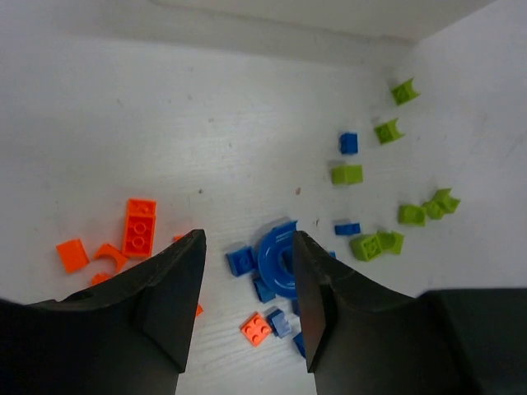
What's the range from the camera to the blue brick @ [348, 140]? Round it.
Roughly 25cm.
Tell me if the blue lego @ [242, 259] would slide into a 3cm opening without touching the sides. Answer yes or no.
Yes.
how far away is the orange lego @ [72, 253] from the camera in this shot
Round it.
Roughly 17cm.
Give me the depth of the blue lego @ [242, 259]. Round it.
Roughly 21cm.
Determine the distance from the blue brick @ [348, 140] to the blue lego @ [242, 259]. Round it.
Roughly 12cm.
